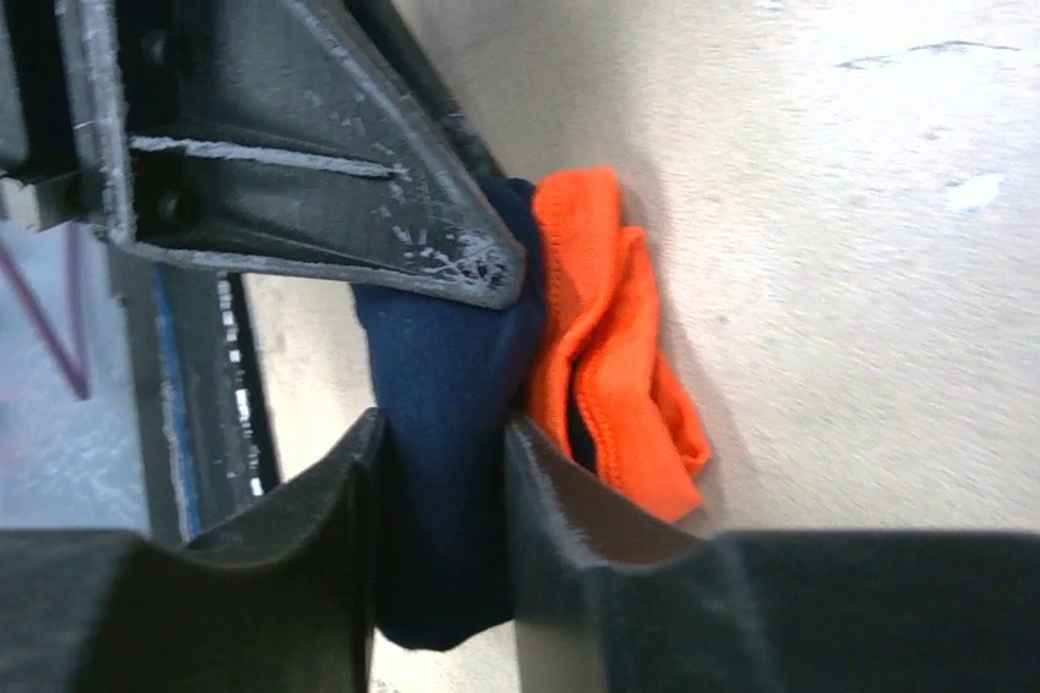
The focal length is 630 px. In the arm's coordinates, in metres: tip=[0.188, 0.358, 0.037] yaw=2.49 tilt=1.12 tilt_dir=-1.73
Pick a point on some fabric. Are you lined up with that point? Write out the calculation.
Fabric: pixel (601, 367)
Where the gripper would land, going straight down: (516, 415)
Offset right in the image ≈ 0.035 m
Offset up in the image ≈ 0.012 m
Image right, in the arm's axes = (cos(yaw), sin(yaw)) = (cos(2.49), sin(2.49)) = (-0.795, 0.606)
Image up, in the arm's axes = (-sin(yaw), cos(yaw)) = (-0.606, -0.795)
Move = offset right × image right + offset up × image up = 0.035 × (-0.795, 0.606) + 0.012 × (-0.606, -0.795) = (-0.035, 0.012) m
Target = tip + move = (0.188, 0.358) + (-0.035, 0.012) = (0.153, 0.370) m
Distance to move = √((-0.035)² + 0.012²) = 0.037 m
Lined up (within 0.02 m)? 0.037 ≥ 0.02, so no
